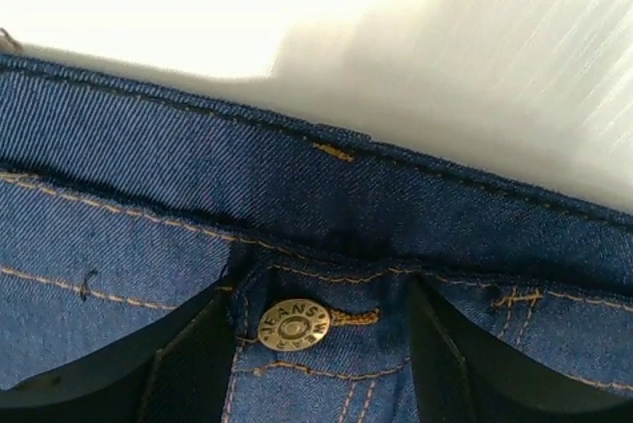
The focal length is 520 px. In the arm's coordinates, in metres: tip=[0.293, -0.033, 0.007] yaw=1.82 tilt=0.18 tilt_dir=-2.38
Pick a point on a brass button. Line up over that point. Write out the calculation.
Brass button: pixel (293, 326)
Where the gripper would land: (322, 287)
Error right in the image ≈ -0.006 m
Error up in the image ≈ 0.002 m
Image right, in the arm's axes = (cos(yaw), sin(yaw)) = (cos(1.82), sin(1.82)) = (-0.247, 0.969)
Image up, in the arm's axes = (-sin(yaw), cos(yaw)) = (-0.969, -0.247)
Move = error right × image right + error up × image up = -0.006 × (-0.247, 0.969) + 0.002 × (-0.969, -0.247) = (0.000, -0.006) m
Target = tip + move = (0.293, -0.033) + (0.000, -0.006) = (0.293, -0.039) m
Length of the move = √(0.000² + (-0.006)²) = 0.006 m
Lined up already (within 0.02 m)? 0.006 < 0.02, so yes
